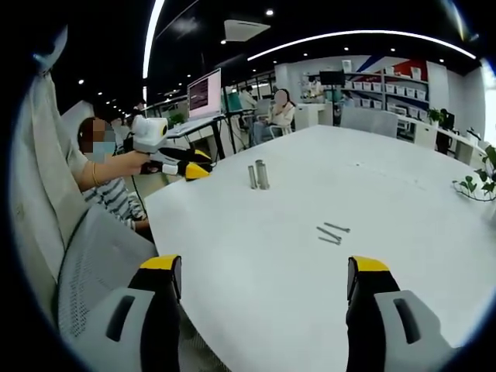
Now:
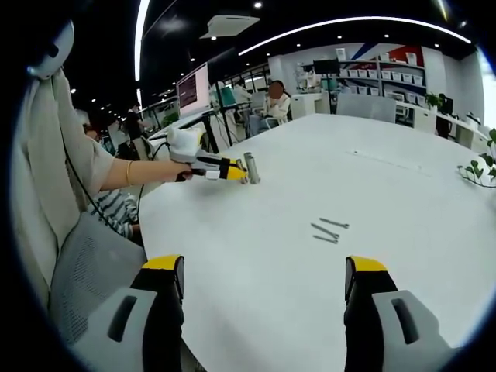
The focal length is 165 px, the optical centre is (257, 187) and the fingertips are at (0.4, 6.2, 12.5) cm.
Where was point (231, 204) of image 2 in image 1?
[239, 207]
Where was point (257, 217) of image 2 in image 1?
[267, 219]
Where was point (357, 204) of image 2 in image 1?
[358, 211]
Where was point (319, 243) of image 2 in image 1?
[323, 244]
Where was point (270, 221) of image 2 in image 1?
[278, 223]
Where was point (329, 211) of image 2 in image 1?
[333, 216]
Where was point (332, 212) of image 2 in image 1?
[335, 217]
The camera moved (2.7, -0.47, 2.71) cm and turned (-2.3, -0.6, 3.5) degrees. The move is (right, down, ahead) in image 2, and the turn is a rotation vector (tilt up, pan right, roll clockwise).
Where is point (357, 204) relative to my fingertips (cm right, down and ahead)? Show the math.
Same point in image 1: (358, 211)
Lens distortion: too large to triangulate
Estimated depth ≈ 26.5 cm
Right of the camera ≈ 18.7 cm
Down from the camera ≈ 3.0 cm
Offset = (right, down, depth) − fingertips = (18.7, 3.0, 26.5) − (0.4, 6.2, 12.5) = (18.3, -3.2, 14.0) cm
Between the fingers? no
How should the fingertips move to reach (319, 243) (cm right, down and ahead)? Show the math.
Same point in image 1: (323, 244)
Lens distortion: too large to triangulate
Estimated depth ≈ 22.1 cm
Right of the camera ≈ 9.1 cm
Down from the camera ≈ 8.1 cm
Offset = (right, down, depth) − fingertips = (9.1, 8.1, 22.1) − (0.4, 6.2, 12.5) = (8.7, 1.9, 9.6) cm
Between the fingers? no
